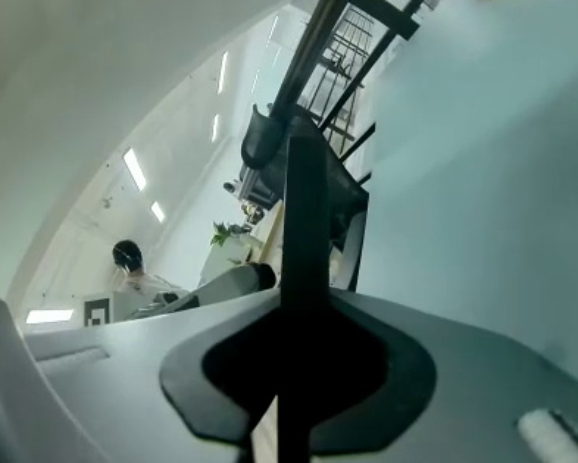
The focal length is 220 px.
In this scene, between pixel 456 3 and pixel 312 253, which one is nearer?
pixel 312 253

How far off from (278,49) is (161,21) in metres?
3.075

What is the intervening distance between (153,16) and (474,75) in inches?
126.45

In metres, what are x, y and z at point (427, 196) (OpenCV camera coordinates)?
(0.148, -0.033, 0.210)

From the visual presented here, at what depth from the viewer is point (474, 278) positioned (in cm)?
13.4

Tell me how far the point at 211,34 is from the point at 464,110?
123.23 inches

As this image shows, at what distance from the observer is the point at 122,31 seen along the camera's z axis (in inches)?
56.75

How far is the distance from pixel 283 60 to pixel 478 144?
17.721ft

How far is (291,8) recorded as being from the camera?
307.5 centimetres

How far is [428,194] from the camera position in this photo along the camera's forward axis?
0.682 feet

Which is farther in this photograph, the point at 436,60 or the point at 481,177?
the point at 436,60

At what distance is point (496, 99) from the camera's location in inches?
5.25

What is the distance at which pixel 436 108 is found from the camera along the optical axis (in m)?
0.226

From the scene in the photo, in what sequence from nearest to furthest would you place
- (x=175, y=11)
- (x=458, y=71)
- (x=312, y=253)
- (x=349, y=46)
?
(x=312, y=253)
(x=458, y=71)
(x=175, y=11)
(x=349, y=46)

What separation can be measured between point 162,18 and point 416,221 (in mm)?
3246

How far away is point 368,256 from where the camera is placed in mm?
286

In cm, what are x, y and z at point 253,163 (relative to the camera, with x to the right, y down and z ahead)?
(-17.3, -31.7, 101.6)

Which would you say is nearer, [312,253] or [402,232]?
[312,253]

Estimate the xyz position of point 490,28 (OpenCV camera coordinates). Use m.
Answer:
(0.247, -0.232, 0.131)

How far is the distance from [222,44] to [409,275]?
3128 millimetres

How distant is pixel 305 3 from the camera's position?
3.198 metres

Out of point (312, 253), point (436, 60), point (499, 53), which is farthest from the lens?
point (436, 60)

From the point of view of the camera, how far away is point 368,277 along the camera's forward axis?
10.55 inches
